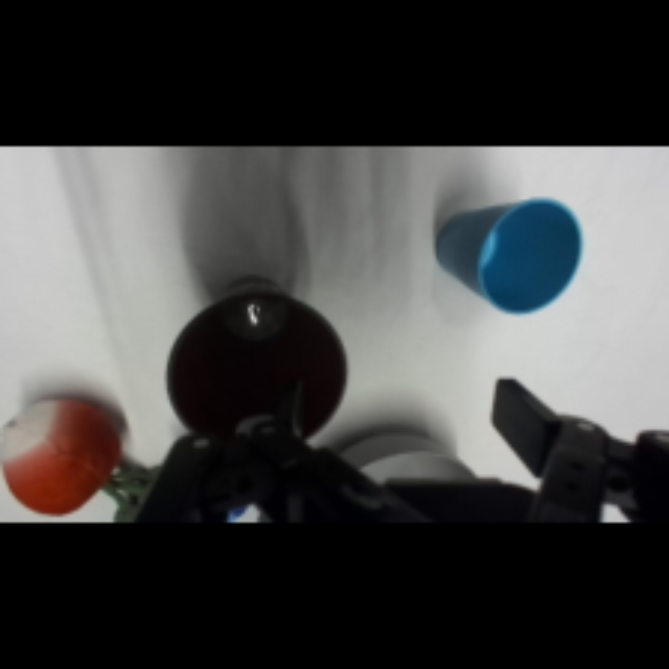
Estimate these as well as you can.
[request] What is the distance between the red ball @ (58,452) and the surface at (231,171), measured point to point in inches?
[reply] 9.2 inches
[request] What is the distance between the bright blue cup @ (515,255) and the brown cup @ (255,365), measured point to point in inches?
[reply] 9.2 inches
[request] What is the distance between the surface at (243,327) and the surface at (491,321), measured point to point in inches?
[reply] 9.4 inches
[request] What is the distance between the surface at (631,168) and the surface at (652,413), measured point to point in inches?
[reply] 11.8 inches
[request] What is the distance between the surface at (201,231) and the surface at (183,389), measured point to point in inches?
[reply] 5.5 inches
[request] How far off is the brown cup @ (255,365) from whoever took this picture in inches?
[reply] 11.3 inches
